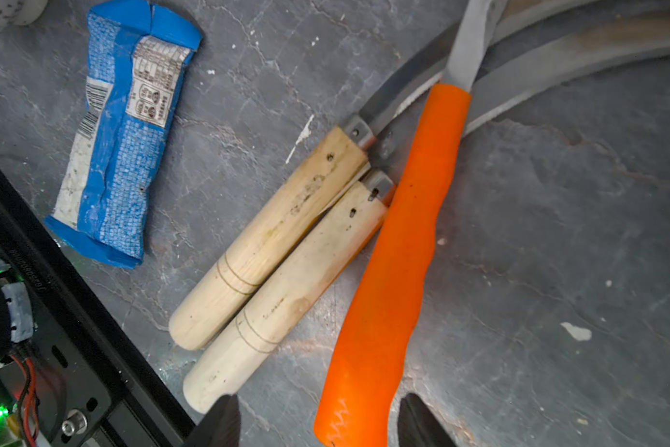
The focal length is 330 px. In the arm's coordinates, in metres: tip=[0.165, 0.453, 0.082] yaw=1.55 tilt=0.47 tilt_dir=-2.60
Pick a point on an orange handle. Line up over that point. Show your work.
Orange handle: pixel (368, 359)
Going straight down, the gripper lands at: (343, 362)
Gap right in the image ≈ 0.010 m
Gap up in the image ≈ 0.002 m
Image right, in the arm's axes = (cos(yaw), sin(yaw)) = (cos(1.55), sin(1.55)) = (0.021, 1.000)
Image up, in the arm's axes = (-sin(yaw), cos(yaw)) = (-1.000, 0.021)
Move = gap right × image right + gap up × image up = 0.010 × (0.021, 1.000) + 0.002 × (-1.000, 0.021) = (-0.002, 0.010) m
New position = tip + move = (0.165, 0.453) + (-0.002, 0.010) = (0.163, 0.463) m
Distance to move = √((-0.002)² + 0.010²) = 0.010 m
Already lined up (within 0.02 m)? 0.010 < 0.02, so yes
